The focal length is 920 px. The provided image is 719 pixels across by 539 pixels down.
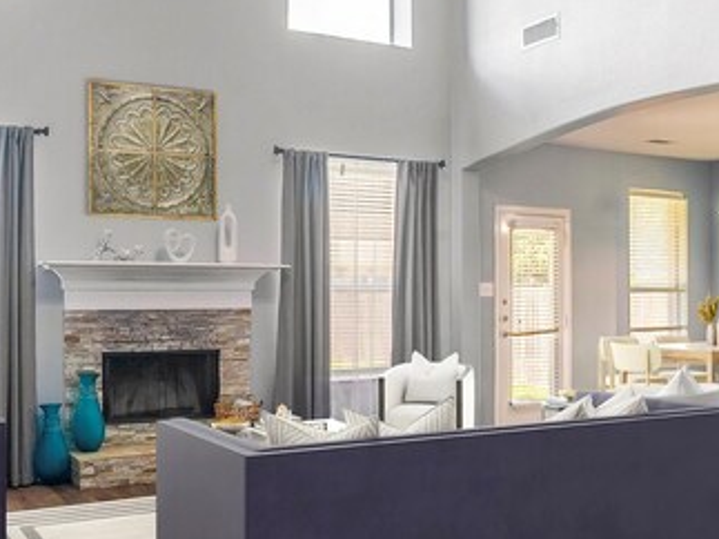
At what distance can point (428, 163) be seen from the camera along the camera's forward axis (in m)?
8.12

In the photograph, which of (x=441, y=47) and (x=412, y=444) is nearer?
(x=412, y=444)

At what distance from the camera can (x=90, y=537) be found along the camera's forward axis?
4.76 meters

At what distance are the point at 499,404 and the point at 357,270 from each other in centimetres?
192

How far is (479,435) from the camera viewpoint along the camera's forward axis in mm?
3217

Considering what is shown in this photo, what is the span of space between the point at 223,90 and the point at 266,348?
205 cm

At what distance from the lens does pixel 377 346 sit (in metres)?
7.96

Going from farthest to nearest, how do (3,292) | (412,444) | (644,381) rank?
(644,381), (3,292), (412,444)

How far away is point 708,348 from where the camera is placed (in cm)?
777

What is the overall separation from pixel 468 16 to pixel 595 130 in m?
1.52

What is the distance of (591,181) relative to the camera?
9.38 m

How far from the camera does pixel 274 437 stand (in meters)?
3.12

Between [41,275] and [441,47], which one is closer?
[41,275]

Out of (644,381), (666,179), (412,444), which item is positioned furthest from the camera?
(666,179)

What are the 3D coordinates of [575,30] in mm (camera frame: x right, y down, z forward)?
(1589, -1760, 6947)

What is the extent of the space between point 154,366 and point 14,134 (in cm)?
194

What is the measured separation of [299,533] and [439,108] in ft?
19.5

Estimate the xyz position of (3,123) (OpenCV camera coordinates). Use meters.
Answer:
(-2.46, -1.01, 6.35)

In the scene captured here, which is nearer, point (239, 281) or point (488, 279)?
point (239, 281)

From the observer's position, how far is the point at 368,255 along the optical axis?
26.0 ft

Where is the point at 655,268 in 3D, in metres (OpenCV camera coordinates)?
(3.14, 0.00, 9.94)

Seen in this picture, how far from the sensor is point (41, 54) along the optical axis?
6509mm

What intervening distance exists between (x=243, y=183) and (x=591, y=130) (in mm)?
3231
